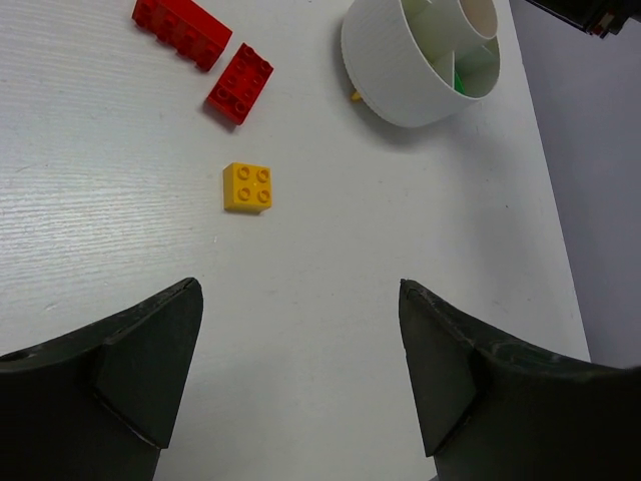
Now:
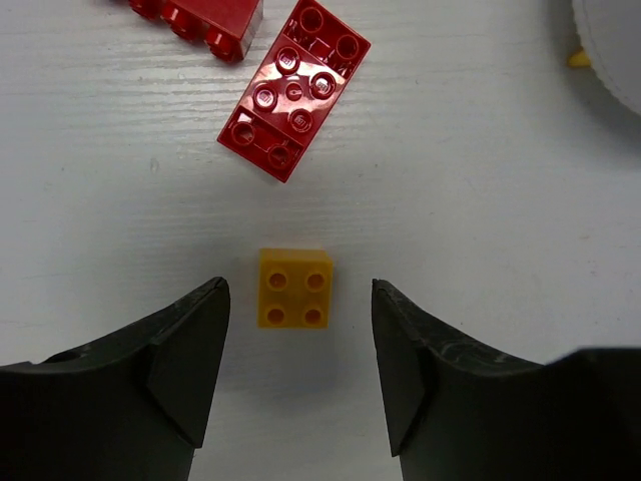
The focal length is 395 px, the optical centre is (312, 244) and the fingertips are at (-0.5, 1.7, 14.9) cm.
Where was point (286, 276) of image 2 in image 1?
[249, 169]
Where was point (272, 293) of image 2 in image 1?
[242, 179]
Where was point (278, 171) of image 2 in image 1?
[240, 115]
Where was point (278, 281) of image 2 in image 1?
[245, 171]
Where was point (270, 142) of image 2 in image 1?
[235, 100]
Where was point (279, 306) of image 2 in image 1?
[247, 186]
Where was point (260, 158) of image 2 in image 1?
[230, 108]
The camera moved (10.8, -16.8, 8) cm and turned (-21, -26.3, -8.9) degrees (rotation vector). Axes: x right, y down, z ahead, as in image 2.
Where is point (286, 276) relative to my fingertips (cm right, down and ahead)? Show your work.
In image 1: (249, 169)
Lens distortion: small
Corrected for the turn = (249, 169) rotated by (21, 26.3, 8.9) degrees = (470, -6)
Disparity in y = -6 − 276 = -282 px
Pixels from centre = -6 − 244 = -250 px
Depth = (focal length × move down − pixels from centre × move ahead) ÷ disparity = (395 × (-16.8) − (-250) × 8) ÷ (-282) = (-6636 − (-2000)) ÷ (-282) = -4636 ÷ (-282) = 16.4 cm
Right of the camera = (x − centre x) × depth ÷ focal length = (286 − 312) × 16.4 ÷ 395 = -1.1 cm
Down from the camera = (y − centre y) × depth ÷ focal length = (276 − 244) × 16.4 ÷ 395 = 1.3 cm
From the fingertips = (right, down, depth) − fingertips = (-1.1, 1.3, 16.4) − (-0.5, 1.7, 14.9) = (-0.6, -0.4, 1.5) cm
Between the fingers? maybe
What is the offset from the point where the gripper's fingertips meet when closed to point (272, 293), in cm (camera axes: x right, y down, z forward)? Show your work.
In image 1: (242, 179)
Lens distortion: small
Corrected for the turn = (242, 179) rotated by (21, 26.3, 8.9) degrees = (459, 8)
Disparity in y = 8 − 293 = -285 px
Pixels from centre = 8 − 244 = -236 px
Depth = (focal length × move down − pixels from centre × move ahead) ÷ disparity = (395 × (-16.8) − (-236) × 8) ÷ (-285) = (-6636 − (-1888)) ÷ (-285) = -4748 ÷ (-285) = 16.7 cm
Right of the camera = (x − centre x) × depth ÷ focal length = (272 − 312) × 16.7 ÷ 395 = -1.7 cm
Down from the camera = (y − centre y) × depth ÷ focal length = (293 − 244) × 16.7 ÷ 395 = 2.1 cm
From the fingertips = (right, down, depth) − fingertips = (-1.7, 2.1, 16.7) − (-0.5, 1.7, 14.9) = (-1.2, 0.4, 1.8) cm
Between the fingers? maybe
